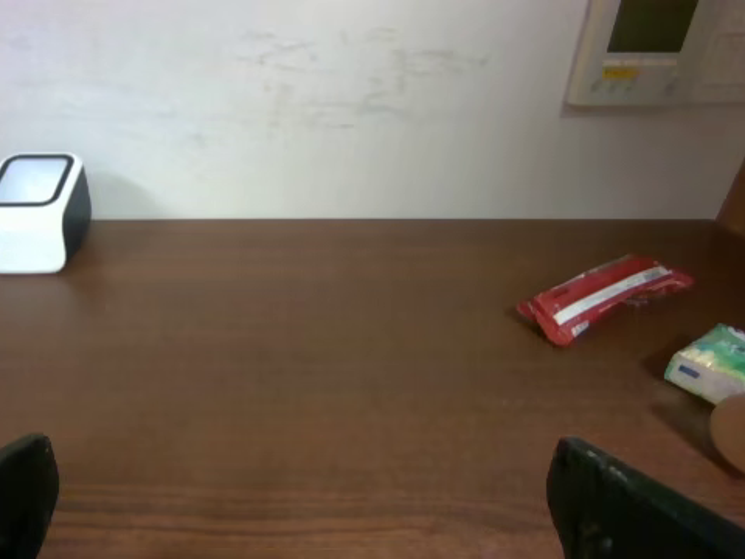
The green packet at (730, 364) - right of the hand or not?
[A] Yes [B] No
A
what depth is the green packet at (730, 364) at
[A] 22 cm [B] 53 cm [C] 82 cm [D] 34 cm
D
